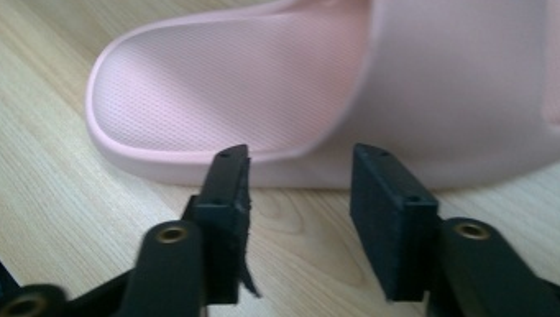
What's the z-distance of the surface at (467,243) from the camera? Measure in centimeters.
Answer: 7 centimeters
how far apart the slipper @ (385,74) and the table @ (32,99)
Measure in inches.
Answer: 8 inches
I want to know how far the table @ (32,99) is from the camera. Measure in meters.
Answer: 0.21 meters
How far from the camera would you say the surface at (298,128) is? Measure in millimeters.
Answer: 157 millimeters
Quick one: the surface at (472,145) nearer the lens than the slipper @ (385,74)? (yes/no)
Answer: no
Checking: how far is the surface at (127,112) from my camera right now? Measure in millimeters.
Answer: 167 millimeters
